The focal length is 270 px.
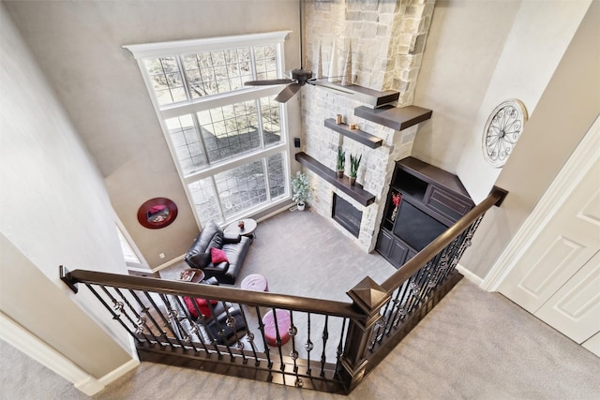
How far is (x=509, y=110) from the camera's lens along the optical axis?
9.06ft

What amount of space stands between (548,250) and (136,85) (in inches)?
206

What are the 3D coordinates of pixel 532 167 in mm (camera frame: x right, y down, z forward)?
(1749, -246, 2002)

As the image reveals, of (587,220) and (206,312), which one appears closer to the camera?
(587,220)

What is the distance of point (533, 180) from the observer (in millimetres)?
2023

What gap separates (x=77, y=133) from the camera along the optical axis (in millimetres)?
3732

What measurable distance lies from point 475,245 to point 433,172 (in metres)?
1.85

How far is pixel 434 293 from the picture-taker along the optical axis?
2.47 metres

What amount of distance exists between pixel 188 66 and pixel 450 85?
398 cm

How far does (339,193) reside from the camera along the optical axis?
5828mm

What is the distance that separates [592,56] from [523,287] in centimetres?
180

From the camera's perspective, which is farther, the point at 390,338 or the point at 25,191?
the point at 390,338

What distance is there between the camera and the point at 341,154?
5.32 meters

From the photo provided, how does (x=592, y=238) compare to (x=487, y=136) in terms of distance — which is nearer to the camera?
(x=592, y=238)

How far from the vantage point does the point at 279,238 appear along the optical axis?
248 inches

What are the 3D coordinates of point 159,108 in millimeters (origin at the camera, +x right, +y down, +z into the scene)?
(-2282, -1496, 4340)

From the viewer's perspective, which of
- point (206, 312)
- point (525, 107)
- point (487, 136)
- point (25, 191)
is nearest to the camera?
point (25, 191)

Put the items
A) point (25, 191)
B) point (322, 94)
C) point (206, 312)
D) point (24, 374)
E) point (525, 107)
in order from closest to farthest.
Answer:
point (25, 191) → point (24, 374) → point (525, 107) → point (206, 312) → point (322, 94)

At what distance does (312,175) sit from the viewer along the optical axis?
648cm

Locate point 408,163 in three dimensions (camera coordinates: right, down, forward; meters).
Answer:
(1.81, -0.61, 4.45)

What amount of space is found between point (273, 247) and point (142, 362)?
403 centimetres

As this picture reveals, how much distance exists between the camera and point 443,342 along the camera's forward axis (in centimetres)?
216

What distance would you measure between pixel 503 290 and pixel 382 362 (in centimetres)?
140
